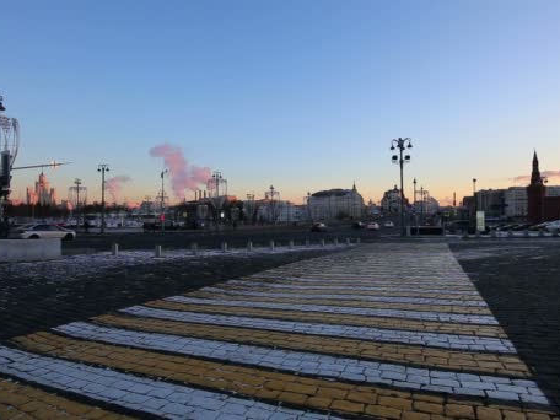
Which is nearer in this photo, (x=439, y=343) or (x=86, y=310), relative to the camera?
(x=439, y=343)

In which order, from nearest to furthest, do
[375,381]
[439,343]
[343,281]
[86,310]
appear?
[375,381] → [439,343] → [86,310] → [343,281]

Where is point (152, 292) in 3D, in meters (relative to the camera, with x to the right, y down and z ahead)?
(-2.86, 1.87, 10.12)

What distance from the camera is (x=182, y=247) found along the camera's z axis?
27361mm

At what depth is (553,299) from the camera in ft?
28.4

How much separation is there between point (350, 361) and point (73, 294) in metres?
7.30

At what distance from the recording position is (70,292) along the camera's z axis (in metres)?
10.1

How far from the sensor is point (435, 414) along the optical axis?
3645 mm

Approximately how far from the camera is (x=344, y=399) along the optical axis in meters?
3.97

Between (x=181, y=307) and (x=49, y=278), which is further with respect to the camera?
(x=49, y=278)

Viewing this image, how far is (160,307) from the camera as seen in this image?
27.7 feet

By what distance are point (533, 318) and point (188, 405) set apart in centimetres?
569

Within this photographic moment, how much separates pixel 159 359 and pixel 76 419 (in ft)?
5.21

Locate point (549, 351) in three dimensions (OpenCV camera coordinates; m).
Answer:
(3.18, 1.67, 5.27)

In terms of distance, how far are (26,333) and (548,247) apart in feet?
82.1

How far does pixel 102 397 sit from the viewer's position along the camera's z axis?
413cm

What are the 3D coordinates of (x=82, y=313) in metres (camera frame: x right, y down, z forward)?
(-3.46, 1.82, 7.90)

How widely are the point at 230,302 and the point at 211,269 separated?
5.92 metres

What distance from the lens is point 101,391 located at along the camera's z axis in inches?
169

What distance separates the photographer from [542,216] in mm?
78806

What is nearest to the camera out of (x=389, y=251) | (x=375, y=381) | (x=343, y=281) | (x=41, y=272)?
(x=375, y=381)

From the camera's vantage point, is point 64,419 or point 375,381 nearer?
point 64,419

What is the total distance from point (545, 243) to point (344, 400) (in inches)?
1126
